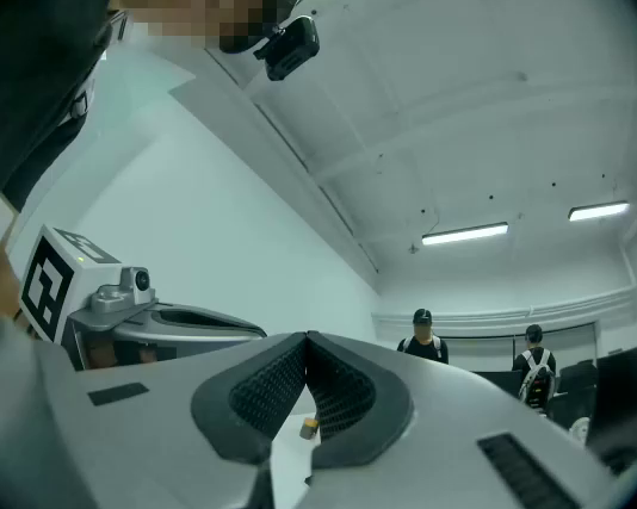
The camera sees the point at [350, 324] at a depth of 2.64 m.
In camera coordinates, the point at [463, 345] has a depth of 2.59 m.
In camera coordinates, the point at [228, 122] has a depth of 1.68 m.
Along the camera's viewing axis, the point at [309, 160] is 2.52 m out.
